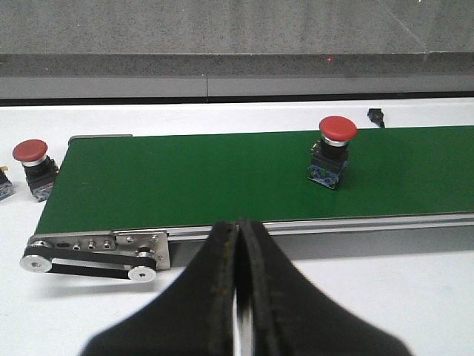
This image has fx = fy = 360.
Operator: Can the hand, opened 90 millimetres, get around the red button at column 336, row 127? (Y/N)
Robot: Y.
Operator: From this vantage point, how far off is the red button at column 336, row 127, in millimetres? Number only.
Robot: 379
